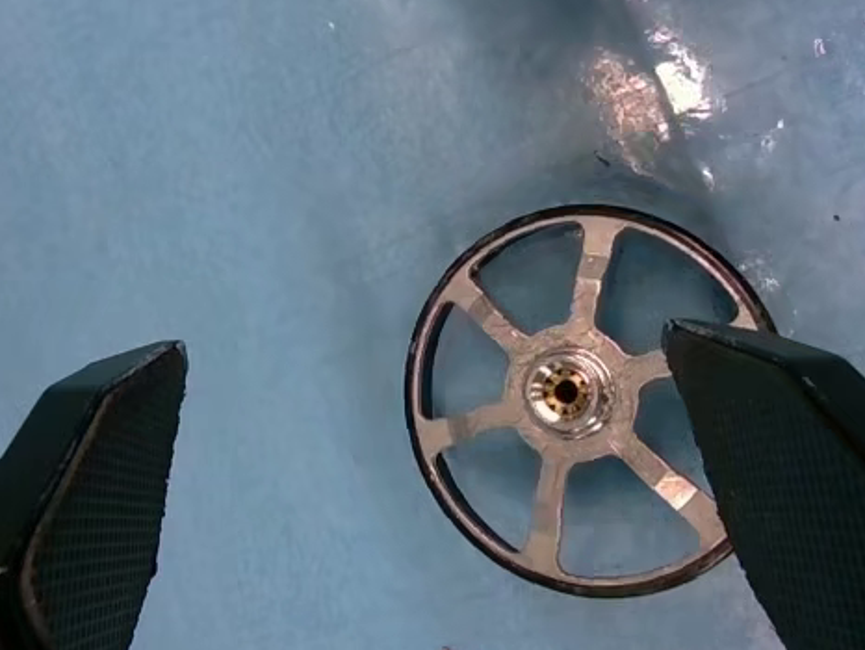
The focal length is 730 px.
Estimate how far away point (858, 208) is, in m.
0.156
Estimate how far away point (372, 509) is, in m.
0.205
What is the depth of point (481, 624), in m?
0.193
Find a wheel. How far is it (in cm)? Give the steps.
Position in the image: (568, 400)
Edge pixels: (542, 583), (617, 208)
Apparent size = sqrt((617 - 542)^2 + (583 - 208)^2) = 382 px
Actual size ≈ 8.8 cm
Depth = focal length * actual size / apparent size = 730 * 8.8 / 382 = 16.8 cm
